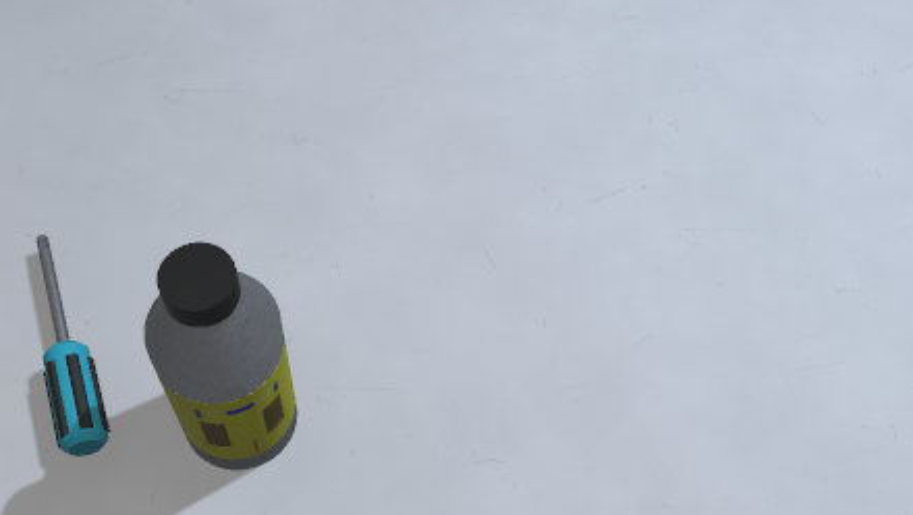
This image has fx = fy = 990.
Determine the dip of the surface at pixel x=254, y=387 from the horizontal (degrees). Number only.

89

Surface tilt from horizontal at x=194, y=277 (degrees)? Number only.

0

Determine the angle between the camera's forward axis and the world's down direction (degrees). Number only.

32

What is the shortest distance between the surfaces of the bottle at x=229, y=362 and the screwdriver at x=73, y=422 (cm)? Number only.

3.4

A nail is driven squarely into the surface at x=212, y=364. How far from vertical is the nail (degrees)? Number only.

60

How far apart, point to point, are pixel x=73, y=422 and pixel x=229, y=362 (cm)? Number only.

11.7

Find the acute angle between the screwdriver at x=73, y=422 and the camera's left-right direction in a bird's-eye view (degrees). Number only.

69

